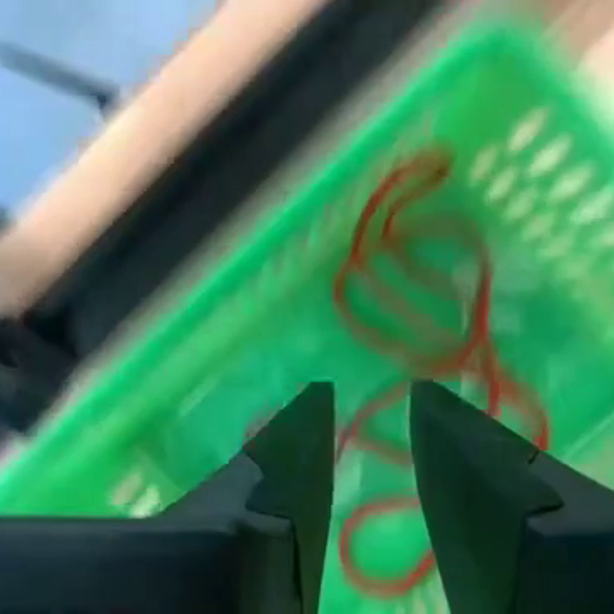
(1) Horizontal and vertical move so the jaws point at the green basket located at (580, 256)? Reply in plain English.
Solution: 4.9 cm to the right and 2.3 cm up, then it's aligned.
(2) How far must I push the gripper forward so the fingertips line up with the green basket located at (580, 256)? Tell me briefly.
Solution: Roughly 2.9 cm ahead of the tips.
